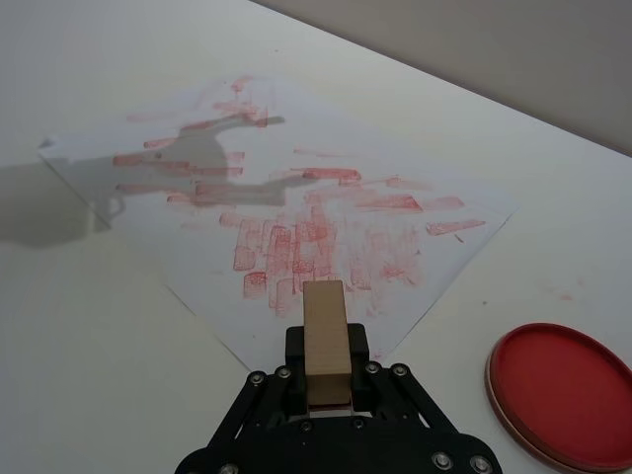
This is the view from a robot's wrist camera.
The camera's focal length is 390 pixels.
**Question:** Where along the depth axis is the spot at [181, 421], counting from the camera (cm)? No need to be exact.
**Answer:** 16 centimeters

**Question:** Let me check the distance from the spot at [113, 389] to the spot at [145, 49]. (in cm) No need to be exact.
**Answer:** 37 centimeters

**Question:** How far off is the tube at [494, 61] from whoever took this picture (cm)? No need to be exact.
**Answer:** I don't see any tube in this image.

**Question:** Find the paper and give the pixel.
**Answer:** [297, 211]

